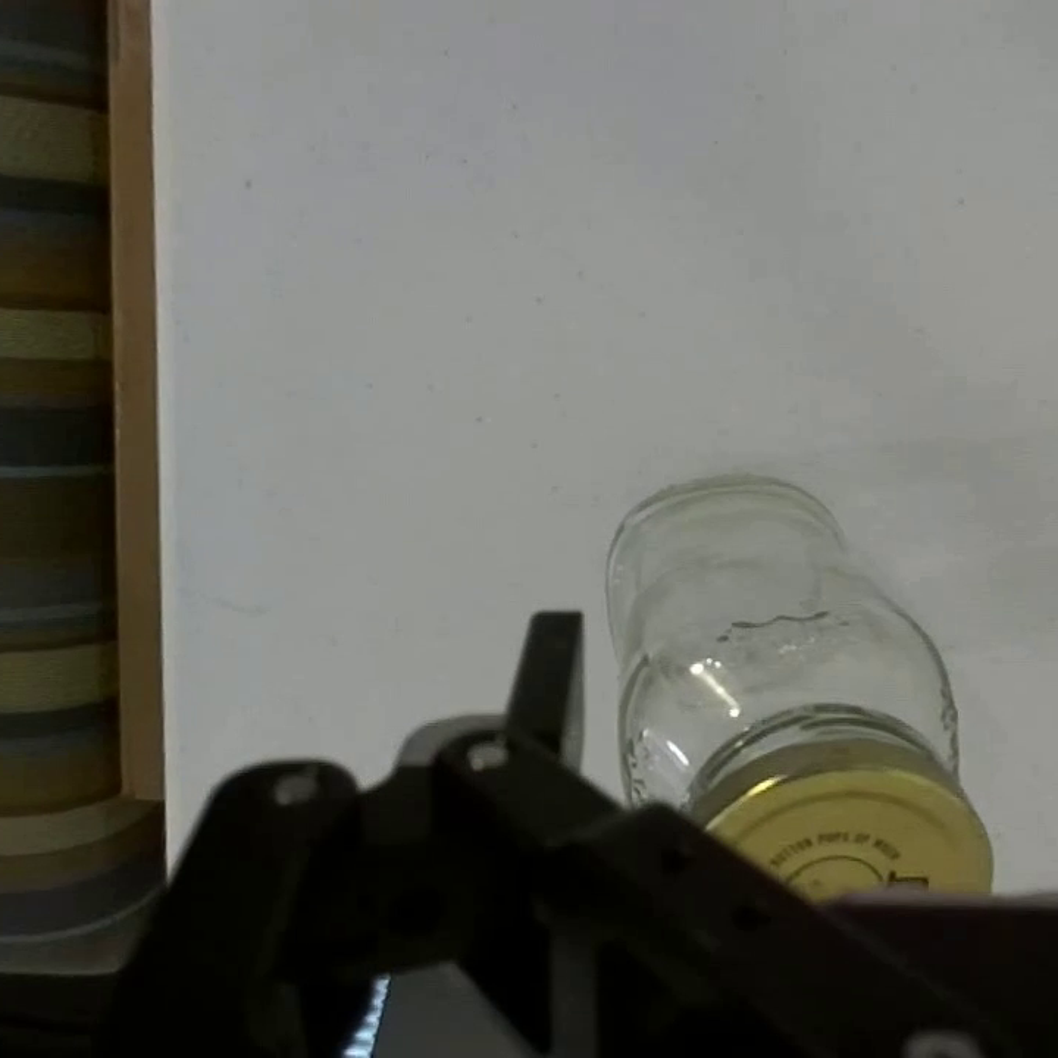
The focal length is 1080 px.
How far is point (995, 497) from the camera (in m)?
0.383
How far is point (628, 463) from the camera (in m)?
0.367
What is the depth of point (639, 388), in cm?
35.9
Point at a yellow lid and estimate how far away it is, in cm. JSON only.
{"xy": [844, 813], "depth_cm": 21.1}
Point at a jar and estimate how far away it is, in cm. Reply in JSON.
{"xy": [785, 695], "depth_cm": 23.1}
